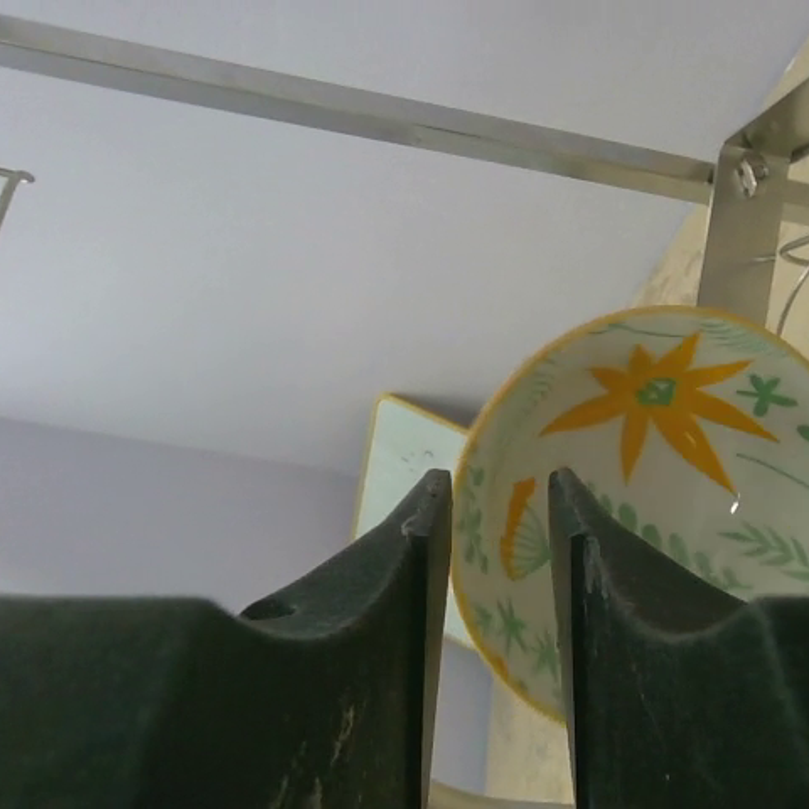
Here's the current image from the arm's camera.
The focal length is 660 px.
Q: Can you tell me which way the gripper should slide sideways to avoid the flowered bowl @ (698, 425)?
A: left
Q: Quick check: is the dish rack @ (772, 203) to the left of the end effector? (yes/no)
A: no
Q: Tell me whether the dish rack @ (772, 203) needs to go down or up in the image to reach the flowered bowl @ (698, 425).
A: down
